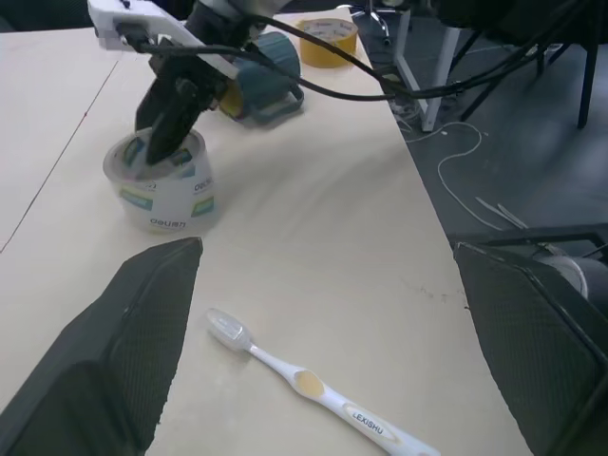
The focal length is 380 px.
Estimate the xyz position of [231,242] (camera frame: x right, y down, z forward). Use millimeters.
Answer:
(-66, 12, 345)

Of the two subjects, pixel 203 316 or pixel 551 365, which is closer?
pixel 551 365

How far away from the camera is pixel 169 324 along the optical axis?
7.7cm

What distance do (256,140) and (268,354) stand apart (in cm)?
27.8

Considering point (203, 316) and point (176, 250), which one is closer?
point (176, 250)

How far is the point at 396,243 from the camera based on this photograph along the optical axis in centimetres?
33.5

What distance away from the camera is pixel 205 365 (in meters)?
0.267

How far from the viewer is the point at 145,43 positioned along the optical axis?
0.814 ft

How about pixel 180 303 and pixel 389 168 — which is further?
pixel 389 168

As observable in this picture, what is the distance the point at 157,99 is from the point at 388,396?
28.7 cm

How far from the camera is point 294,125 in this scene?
473 millimetres

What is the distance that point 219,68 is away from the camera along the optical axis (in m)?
0.288

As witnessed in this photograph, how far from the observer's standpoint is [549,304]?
0.066 meters

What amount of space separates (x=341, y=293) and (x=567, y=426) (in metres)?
0.243

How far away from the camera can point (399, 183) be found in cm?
38.9

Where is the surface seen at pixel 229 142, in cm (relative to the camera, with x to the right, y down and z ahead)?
(-9.0, -10.5, 45.8)

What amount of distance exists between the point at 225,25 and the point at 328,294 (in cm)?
22.5
